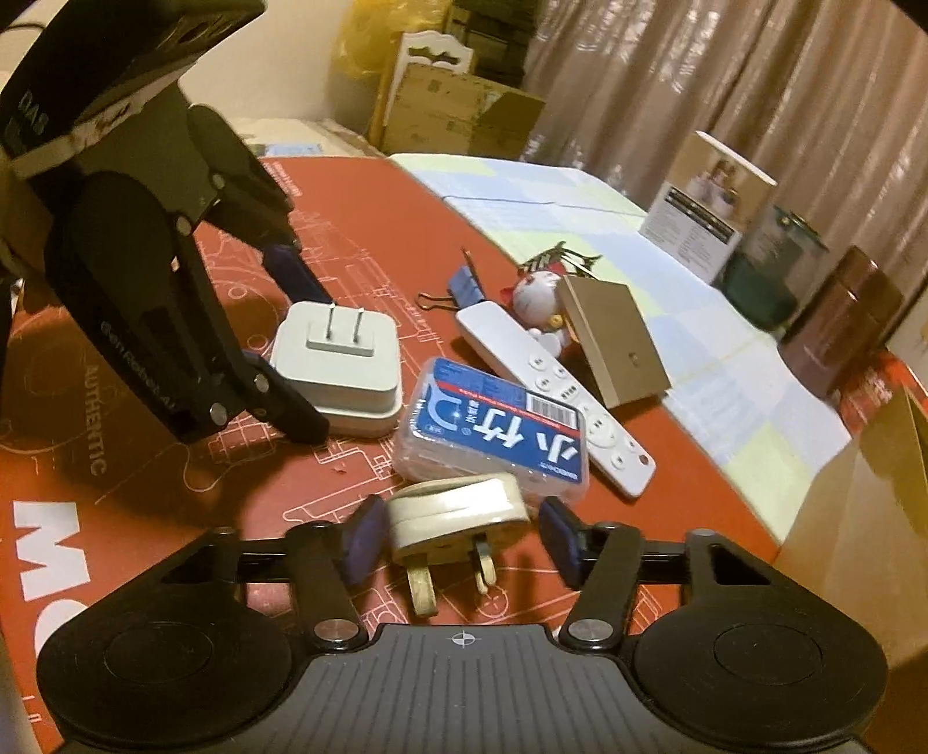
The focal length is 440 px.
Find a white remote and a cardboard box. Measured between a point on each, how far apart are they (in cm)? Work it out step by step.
White remote: pixel (500, 341), depth: about 24.3 cm
Cardboard box: pixel (442, 111), depth: about 104.7 cm
Difference in the image plane: about 80.6 cm
Depth difference = 104.7 - 24.3 = 80.4 cm
Distance = sqrt(difference in the image plane^2 + depth difference^2) = sqrt(80.6^2 + 80.4^2) = 113.8 cm
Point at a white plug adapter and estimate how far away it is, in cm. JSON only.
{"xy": [340, 354], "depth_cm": 18.0}
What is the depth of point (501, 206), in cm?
45.0
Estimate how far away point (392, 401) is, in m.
0.182
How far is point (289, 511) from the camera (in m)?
0.155
